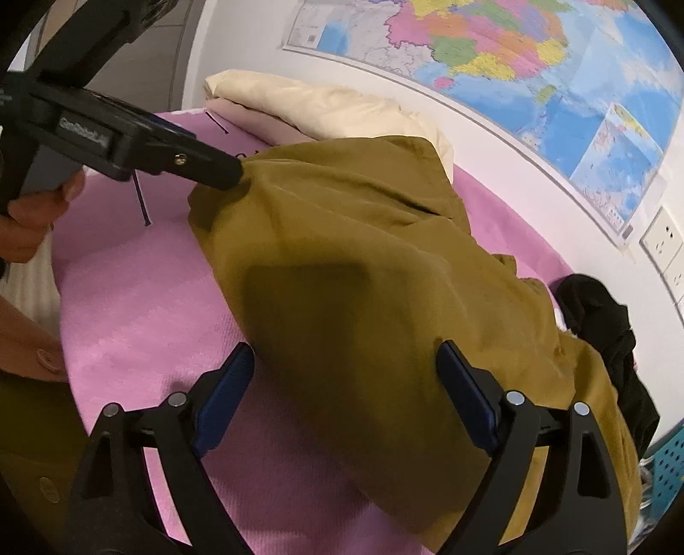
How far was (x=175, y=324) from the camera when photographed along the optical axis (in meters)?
0.133

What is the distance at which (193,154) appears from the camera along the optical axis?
0.115 m

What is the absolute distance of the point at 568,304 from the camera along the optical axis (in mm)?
319

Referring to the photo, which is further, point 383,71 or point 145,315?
point 383,71

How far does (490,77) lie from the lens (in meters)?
0.311

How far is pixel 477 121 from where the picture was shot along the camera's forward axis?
1.193ft

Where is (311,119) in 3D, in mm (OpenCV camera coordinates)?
(-47, -237, 334)

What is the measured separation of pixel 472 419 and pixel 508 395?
0.015 meters

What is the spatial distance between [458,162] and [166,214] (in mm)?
459

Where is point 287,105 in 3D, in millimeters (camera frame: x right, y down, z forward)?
(-87, -275, 341)

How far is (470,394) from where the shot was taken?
0.256 ft

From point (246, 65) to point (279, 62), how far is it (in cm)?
22.3

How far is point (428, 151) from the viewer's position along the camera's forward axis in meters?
0.289

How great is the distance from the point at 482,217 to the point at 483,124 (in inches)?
6.92

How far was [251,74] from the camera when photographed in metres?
0.388

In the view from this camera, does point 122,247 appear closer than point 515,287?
Yes

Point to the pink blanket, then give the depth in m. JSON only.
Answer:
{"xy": [141, 308], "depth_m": 0.130}

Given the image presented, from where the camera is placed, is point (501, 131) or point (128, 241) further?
point (501, 131)
